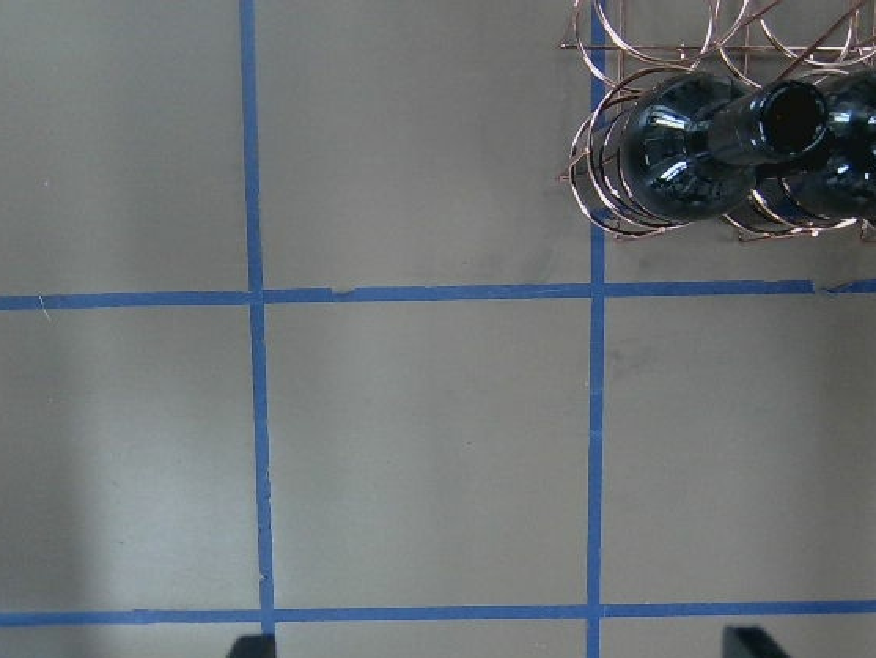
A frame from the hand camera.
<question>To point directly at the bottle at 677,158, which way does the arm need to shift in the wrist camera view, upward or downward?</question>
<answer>up</answer>
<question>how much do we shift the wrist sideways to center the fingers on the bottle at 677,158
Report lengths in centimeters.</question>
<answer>9.7 to the right</answer>
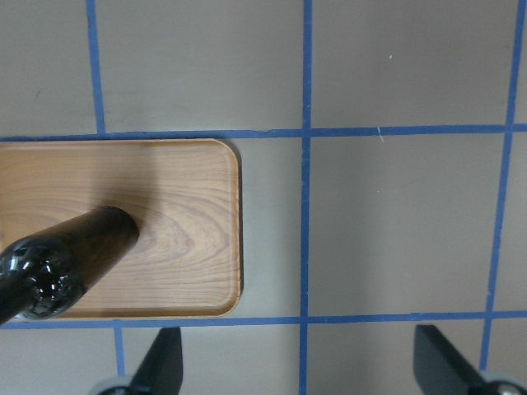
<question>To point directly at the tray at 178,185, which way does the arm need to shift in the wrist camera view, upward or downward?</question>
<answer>up</answer>
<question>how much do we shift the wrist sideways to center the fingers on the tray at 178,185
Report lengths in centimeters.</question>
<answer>12.1 to the left</answer>
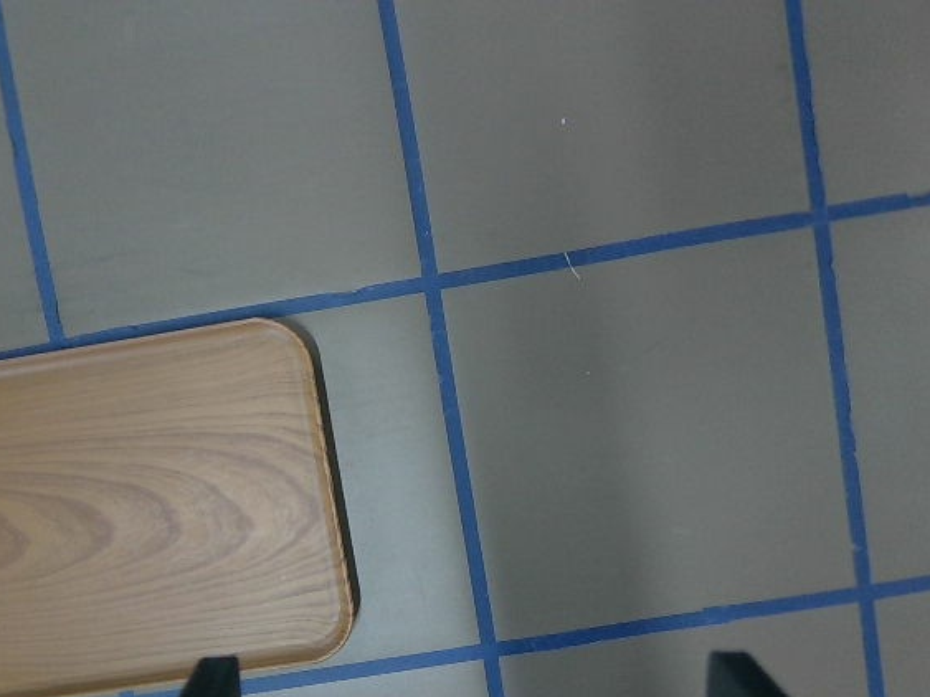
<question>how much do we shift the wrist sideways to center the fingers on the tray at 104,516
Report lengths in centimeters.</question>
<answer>21.3 to the left</answer>
